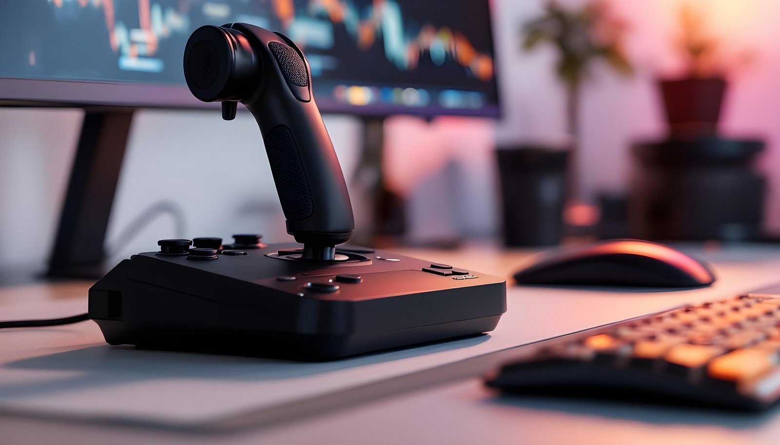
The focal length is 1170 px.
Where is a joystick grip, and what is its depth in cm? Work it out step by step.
Pixel: (278, 121)
Edges: (222, 27), (346, 240)
Apparent span = sqrt((346 - 222)**2 + (240 - 27)**2) = 246 px
Real span ~ 13.3 cm
Depth = focal length * real span / apparent span = 1170 * 13.3 / 246 = 63.3 cm
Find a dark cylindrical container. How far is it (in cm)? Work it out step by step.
Pixel: (697, 190)
Edges: (630, 193), (764, 187)
Apparent span = sqrt((764 - 630)**2 + (193 - 187)**2) = 134 px
Real span ~ 15.8 cm
Depth = focal length * real span / apparent span = 1170 * 15.8 / 134 = 138.0 cm
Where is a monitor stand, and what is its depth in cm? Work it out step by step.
Pixel: (89, 195)
Edges: (71, 277), (111, 108)
Apparent span = sqrt((111 - 71)**2 + (277 - 108)**2) = 174 px
Real span ~ 12.9 cm
Depth = focal length * real span / apparent span = 1170 * 12.9 / 174 = 86.7 cm
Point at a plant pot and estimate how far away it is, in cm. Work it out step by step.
Pixel: (692, 105)
Edges: (671, 135), (715, 77)
Apparent span = sqrt((715 - 671)**2 + (135 - 77)**2) = 73 px
Real span ~ 9.5 cm
Depth = focal length * real span / apparent span = 1170 * 9.5 / 73 = 152.3 cm
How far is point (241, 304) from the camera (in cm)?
58.2
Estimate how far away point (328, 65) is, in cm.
95.4
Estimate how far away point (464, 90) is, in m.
1.074
